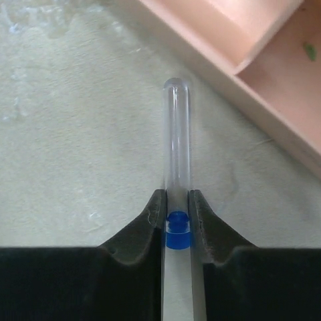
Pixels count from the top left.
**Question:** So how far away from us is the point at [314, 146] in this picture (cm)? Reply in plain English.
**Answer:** Close to 10.2 cm.

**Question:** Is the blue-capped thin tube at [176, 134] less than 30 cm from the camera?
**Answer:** Yes

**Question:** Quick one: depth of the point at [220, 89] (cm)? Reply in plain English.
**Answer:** That's 13.6 cm.

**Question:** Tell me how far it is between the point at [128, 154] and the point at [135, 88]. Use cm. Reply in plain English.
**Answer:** The distance is about 3.4 cm.

